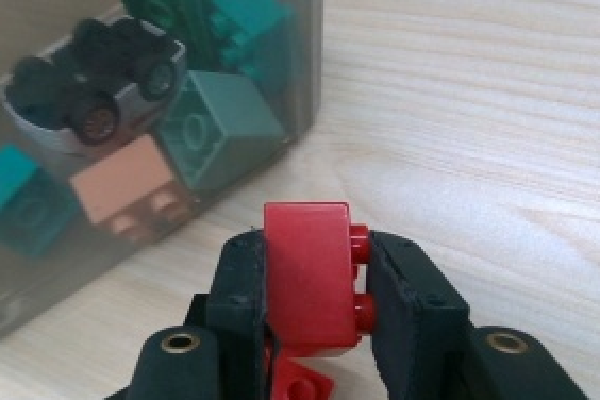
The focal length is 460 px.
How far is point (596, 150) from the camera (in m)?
0.170
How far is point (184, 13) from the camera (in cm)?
10.5
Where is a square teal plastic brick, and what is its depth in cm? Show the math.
Pixel: (220, 135)
Endpoints: (170, 156), (260, 96)
Span in the image = √((260 - 170)² + (156 - 96)²) = 108 px
Physical span ≈ 3.5 cm
Distance = focal length · physical span / span in the image = 460 · 3.5 / 108 = 14.9 cm
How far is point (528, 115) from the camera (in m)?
0.180
